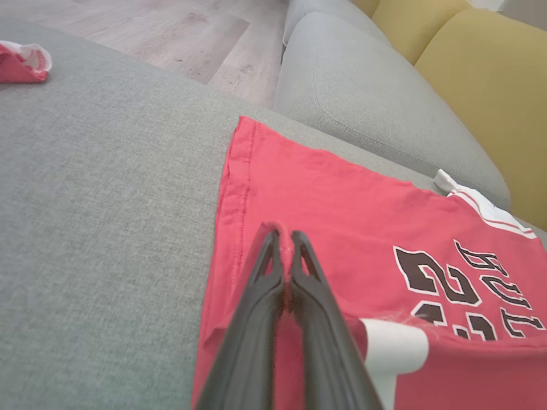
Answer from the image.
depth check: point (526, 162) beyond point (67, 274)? Yes
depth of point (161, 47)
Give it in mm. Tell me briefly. That's 1201 millimeters.
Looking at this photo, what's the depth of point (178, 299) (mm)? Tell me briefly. I'd say 141 millimeters.
